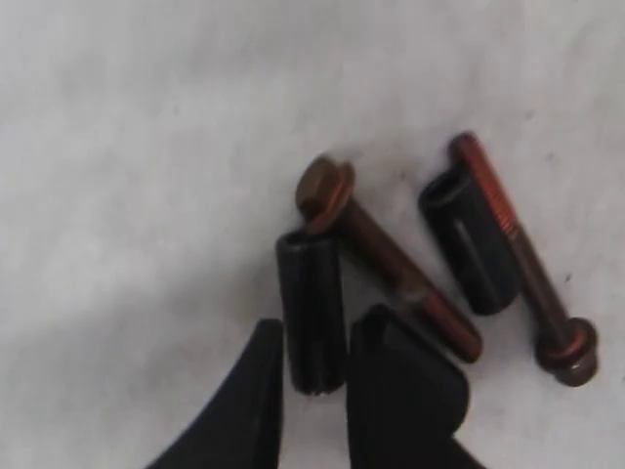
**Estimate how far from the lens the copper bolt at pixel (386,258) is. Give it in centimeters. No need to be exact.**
12

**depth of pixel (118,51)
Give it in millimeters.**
112

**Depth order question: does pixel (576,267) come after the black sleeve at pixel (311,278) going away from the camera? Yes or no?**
yes

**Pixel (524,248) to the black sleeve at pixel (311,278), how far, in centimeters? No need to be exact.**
7

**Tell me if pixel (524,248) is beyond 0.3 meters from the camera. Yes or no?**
no

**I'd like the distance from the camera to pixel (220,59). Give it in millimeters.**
117

